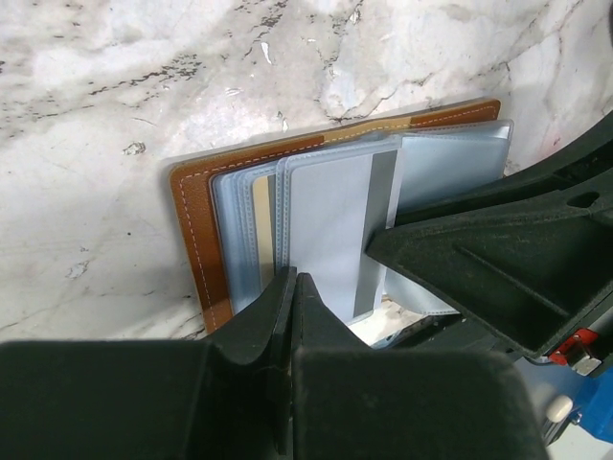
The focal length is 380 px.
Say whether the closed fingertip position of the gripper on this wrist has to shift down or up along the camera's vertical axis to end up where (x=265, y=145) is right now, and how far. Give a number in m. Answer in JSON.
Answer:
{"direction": "up", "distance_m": 0.050}

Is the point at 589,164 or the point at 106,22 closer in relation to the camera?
the point at 106,22

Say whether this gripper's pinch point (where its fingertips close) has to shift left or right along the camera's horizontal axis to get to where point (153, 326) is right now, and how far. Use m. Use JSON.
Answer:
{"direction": "left", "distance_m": 0.054}

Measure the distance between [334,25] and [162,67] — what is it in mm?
60

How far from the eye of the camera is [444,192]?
6.88 inches

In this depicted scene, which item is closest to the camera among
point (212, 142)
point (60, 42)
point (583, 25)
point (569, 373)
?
point (60, 42)

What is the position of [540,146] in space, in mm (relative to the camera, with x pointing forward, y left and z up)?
(237, -148, 56)

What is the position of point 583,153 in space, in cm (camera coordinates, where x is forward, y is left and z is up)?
(14.8, -11.0, 3.2)

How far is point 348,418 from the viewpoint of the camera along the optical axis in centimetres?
2.9

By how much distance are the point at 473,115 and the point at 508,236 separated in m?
0.070

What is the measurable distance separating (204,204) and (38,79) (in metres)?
0.056

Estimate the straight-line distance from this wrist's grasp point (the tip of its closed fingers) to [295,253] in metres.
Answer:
0.011

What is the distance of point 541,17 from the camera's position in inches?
7.17

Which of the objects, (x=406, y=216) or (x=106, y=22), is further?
(x=406, y=216)

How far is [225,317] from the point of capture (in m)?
0.157

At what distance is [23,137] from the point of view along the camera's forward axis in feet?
0.317

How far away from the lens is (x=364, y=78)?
14.4 cm

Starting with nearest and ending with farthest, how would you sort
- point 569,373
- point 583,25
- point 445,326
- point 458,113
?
1. point 458,113
2. point 583,25
3. point 445,326
4. point 569,373

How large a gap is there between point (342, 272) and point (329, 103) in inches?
2.85

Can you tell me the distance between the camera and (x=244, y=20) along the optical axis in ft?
0.368

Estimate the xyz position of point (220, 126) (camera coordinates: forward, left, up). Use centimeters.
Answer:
(12.3, 2.9, 3.6)

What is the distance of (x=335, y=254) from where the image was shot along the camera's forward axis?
0.162 m

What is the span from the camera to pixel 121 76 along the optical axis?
0.335 feet

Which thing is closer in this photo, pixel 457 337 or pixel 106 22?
pixel 106 22

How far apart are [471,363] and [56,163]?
115 mm

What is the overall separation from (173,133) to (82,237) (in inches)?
1.69

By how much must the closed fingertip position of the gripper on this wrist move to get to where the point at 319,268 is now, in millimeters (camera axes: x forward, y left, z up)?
(13, -11, 4)
